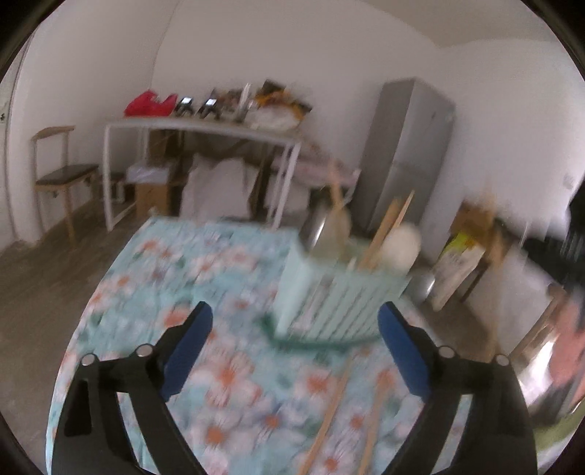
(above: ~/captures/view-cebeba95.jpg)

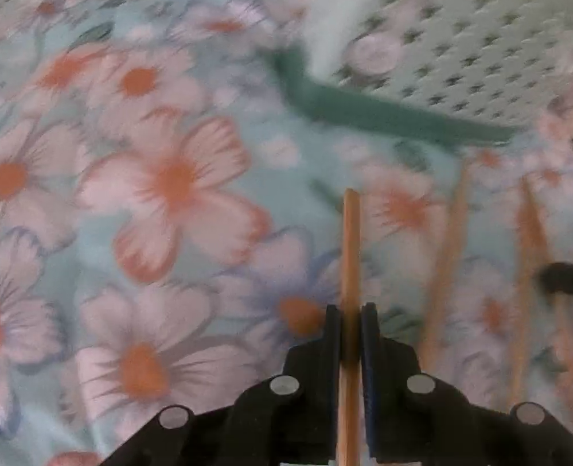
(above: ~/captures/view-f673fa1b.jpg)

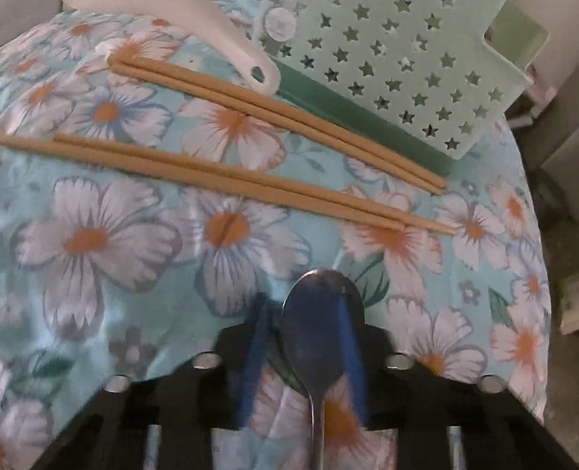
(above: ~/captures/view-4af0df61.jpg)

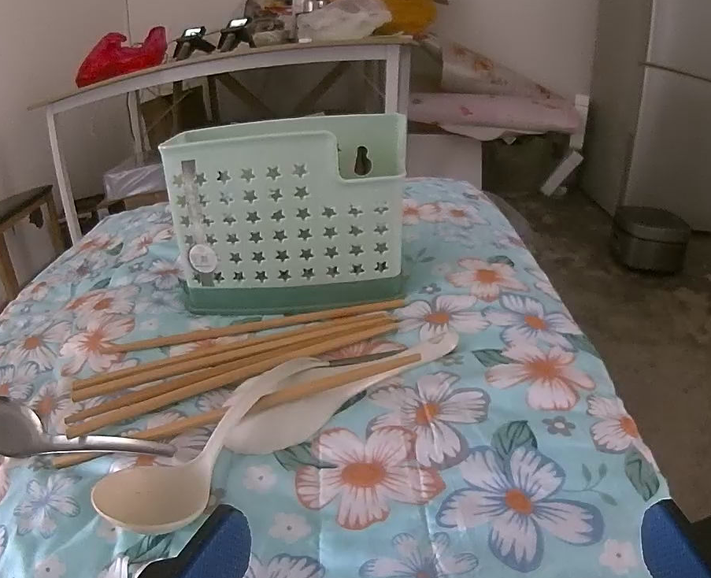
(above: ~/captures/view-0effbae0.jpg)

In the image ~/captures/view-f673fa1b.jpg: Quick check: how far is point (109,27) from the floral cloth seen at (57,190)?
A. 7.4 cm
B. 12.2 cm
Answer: B. 12.2 cm
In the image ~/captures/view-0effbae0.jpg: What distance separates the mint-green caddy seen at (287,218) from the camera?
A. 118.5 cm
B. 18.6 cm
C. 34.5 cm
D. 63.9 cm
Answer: C. 34.5 cm
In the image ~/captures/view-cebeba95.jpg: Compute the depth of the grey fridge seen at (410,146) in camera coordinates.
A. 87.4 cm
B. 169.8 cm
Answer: B. 169.8 cm
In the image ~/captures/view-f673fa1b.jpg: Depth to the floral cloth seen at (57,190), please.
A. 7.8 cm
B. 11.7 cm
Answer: B. 11.7 cm
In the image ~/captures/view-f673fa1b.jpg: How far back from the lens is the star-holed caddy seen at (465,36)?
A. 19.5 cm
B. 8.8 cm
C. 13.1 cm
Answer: C. 13.1 cm
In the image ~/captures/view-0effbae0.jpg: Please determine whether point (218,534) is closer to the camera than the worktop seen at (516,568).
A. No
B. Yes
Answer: B. Yes
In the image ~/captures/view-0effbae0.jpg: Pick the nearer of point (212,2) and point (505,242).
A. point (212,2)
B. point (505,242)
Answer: B. point (505,242)
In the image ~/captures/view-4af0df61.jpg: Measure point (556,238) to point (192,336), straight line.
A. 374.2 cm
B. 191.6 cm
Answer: B. 191.6 cm
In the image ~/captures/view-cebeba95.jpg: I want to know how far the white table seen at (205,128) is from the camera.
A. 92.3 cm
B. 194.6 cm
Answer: A. 92.3 cm
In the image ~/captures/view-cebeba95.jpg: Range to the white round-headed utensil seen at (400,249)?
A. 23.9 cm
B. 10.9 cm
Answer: A. 23.9 cm
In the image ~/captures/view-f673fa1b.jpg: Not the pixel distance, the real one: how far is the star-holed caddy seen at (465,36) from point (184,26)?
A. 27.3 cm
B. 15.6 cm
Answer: B. 15.6 cm
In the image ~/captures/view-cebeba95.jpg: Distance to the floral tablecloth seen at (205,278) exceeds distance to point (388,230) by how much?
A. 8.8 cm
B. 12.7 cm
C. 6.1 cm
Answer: C. 6.1 cm
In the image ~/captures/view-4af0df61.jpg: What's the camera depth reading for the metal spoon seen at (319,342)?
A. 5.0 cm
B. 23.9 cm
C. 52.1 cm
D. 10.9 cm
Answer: D. 10.9 cm
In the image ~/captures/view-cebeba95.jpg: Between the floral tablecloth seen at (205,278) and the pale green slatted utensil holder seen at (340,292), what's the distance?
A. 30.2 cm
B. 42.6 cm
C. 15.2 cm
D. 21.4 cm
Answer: D. 21.4 cm
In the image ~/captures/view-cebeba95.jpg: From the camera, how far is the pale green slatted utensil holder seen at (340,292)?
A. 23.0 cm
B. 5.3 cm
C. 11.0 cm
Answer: A. 23.0 cm
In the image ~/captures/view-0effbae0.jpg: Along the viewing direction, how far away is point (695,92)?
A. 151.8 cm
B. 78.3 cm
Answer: A. 151.8 cm
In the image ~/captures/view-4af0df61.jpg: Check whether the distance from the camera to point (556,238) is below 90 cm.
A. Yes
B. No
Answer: B. No
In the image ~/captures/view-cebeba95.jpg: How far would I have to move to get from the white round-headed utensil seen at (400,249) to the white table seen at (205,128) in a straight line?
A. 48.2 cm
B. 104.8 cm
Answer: B. 104.8 cm
